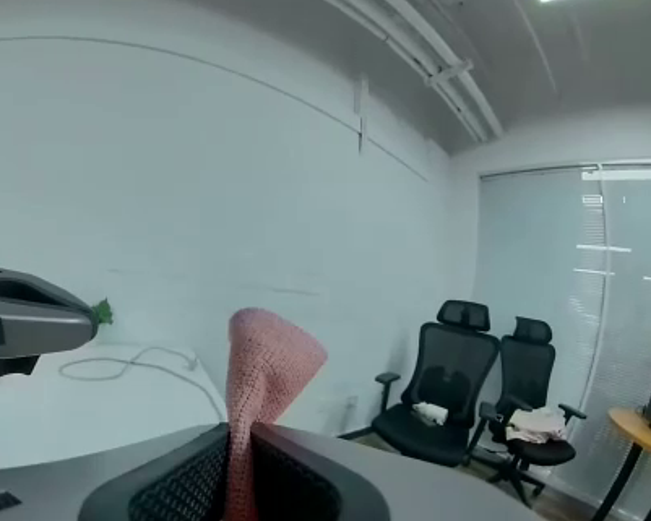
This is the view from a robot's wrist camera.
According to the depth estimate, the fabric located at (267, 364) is 0.11 metres from the camera.
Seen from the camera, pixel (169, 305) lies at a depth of 0.86 metres.
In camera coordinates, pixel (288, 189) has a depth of 1.27 metres.
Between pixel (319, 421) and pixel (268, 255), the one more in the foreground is pixel (268, 255).
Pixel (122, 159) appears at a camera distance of 0.75 metres.
